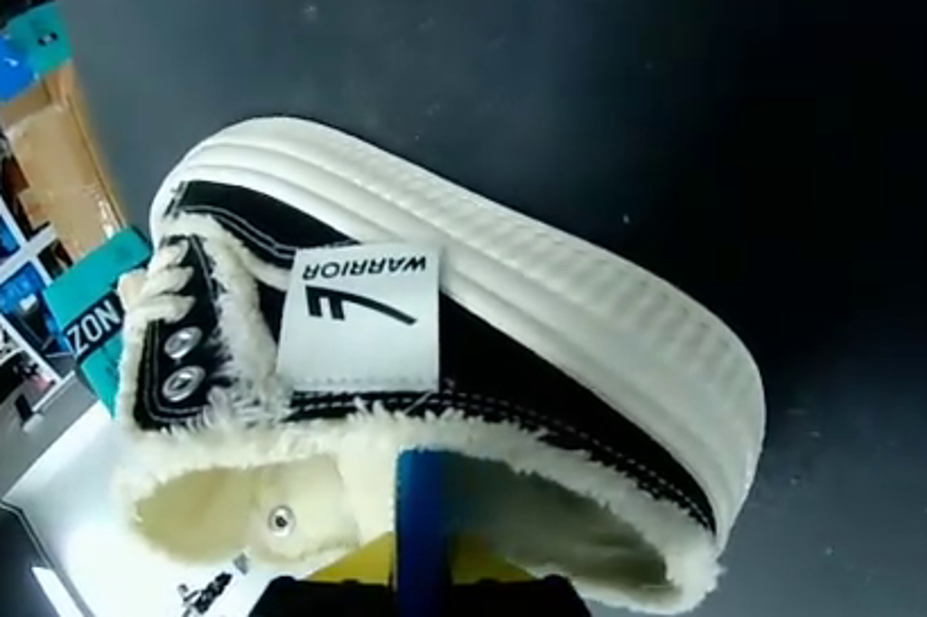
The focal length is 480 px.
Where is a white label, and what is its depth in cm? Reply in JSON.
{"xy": [360, 315], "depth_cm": 10.3}
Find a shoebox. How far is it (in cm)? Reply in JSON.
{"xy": [82, 301], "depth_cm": 43.6}
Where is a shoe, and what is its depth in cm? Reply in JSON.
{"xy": [595, 405], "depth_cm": 8.8}
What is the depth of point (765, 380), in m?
0.09
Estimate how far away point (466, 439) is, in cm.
8.9
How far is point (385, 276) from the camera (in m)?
0.11
